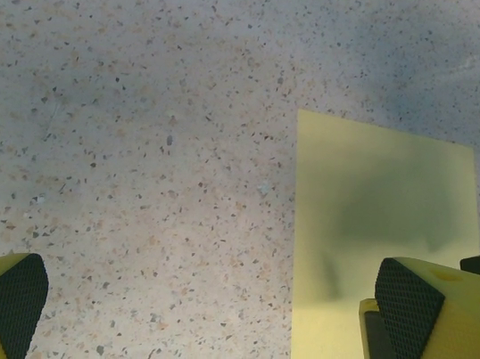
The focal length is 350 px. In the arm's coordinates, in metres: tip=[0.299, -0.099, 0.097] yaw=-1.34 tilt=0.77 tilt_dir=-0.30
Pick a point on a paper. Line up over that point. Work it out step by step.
Paper: at (381, 193)
Where the gripper would land: (133, 240)
Error right in the image ≈ 0.175 m
Error up in the image ≈ 0.026 m
Image right, in the arm's axes = (cos(yaw), sin(yaw)) = (cos(-1.34), sin(-1.34)) = (0.229, -0.973)
Image up, in the arm's axes = (-sin(yaw), cos(yaw)) = (0.973, 0.229)
Move = error right × image right + error up × image up = 0.175 × (0.229, -0.973) + 0.026 × (0.973, 0.229) = (0.065, -0.164) m
Goal = tip + move = (0.299, -0.099) + (0.065, -0.164) = (0.364, -0.263) m
Length of the move = √(0.065² + (-0.164)²) = 0.176 m
Lined up to begin with (within 0.02 m)? 0.176 ≥ 0.02, so no
